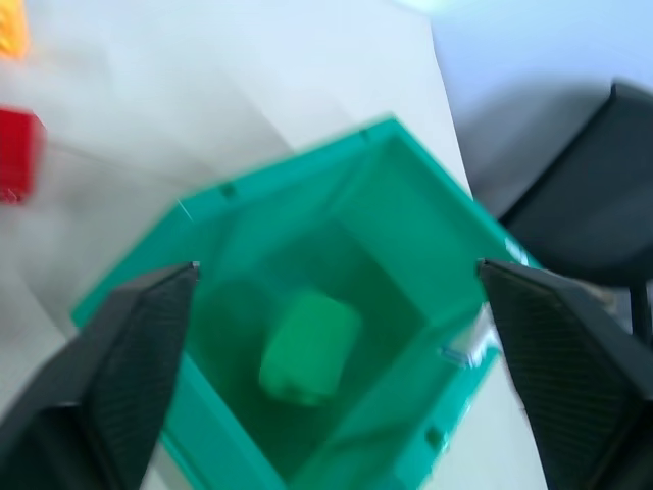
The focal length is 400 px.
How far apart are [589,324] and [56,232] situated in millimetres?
234

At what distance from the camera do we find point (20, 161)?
21.0cm

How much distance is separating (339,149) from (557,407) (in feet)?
0.592

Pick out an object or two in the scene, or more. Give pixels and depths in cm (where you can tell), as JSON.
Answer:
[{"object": "black chair", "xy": [582, 205]}, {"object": "green block", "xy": [309, 346], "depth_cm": 21.0}]

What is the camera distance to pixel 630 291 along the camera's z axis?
0.856 metres

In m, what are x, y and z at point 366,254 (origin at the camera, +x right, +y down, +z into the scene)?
(0.034, 0.007, 0.301)

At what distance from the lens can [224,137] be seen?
11.90 inches

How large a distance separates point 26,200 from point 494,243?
0.264 m

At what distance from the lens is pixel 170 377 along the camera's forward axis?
0.082 meters

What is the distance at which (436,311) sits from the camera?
28.9cm

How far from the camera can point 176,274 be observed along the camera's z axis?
8.8 cm

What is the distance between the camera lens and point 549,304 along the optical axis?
0.071 m

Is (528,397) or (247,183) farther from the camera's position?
(247,183)

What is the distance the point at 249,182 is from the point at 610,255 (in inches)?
35.13

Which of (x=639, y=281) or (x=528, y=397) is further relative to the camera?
(x=639, y=281)

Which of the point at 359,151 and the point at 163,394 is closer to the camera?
the point at 163,394

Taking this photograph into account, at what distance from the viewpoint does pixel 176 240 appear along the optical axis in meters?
0.157

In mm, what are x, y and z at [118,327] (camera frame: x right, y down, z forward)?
(-32, 13, 63)
